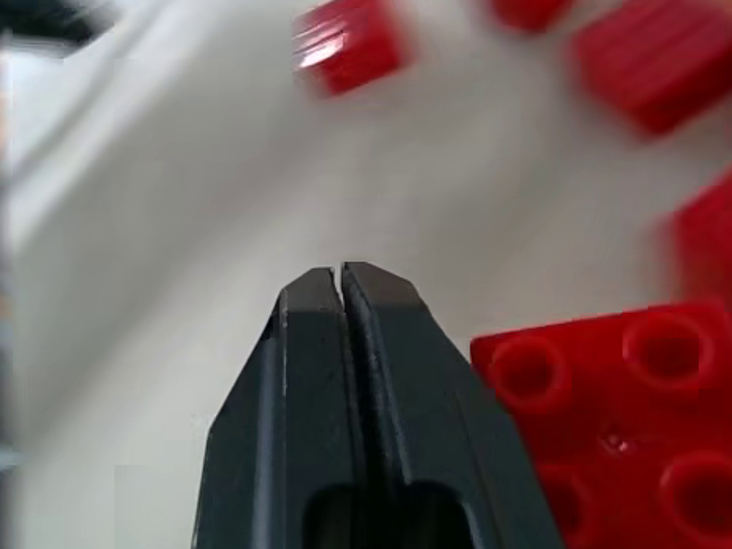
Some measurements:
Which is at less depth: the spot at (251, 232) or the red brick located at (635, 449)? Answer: the red brick located at (635, 449)
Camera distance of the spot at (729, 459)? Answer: 7.9 cm
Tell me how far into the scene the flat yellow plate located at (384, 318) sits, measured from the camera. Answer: I don't see any flat yellow plate in this image.
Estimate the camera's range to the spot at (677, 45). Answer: 13.5 cm
